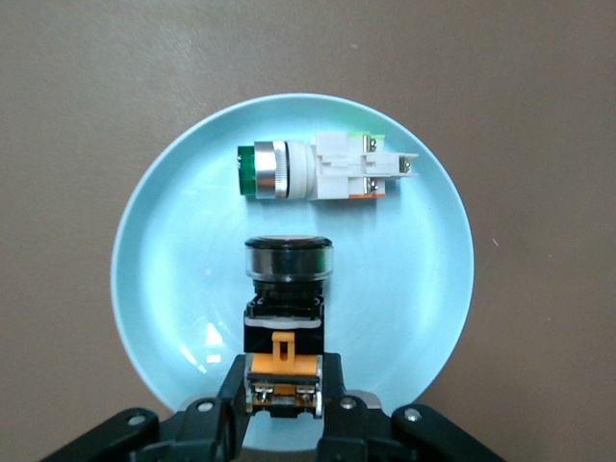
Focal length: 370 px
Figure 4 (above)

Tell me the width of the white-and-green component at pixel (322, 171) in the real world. approximately 0.030 m
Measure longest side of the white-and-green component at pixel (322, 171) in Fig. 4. approximately 0.079 m
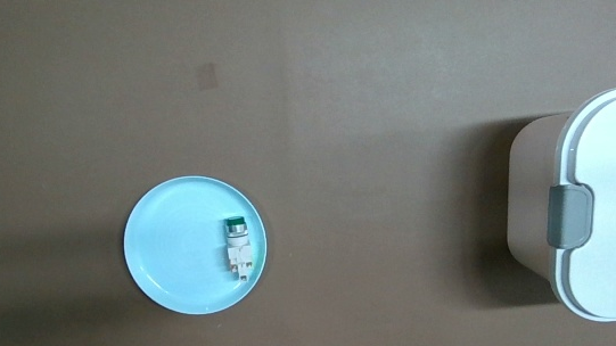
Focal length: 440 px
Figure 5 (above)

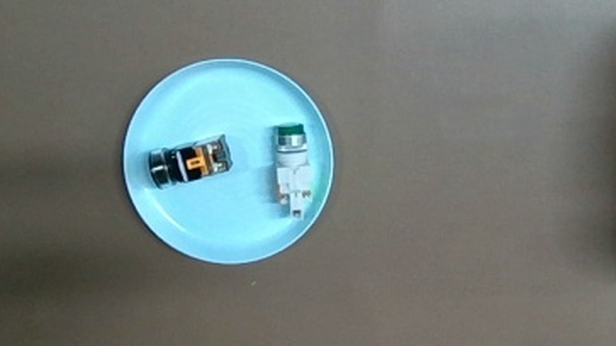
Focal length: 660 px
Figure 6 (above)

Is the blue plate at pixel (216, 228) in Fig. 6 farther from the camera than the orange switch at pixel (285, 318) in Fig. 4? yes
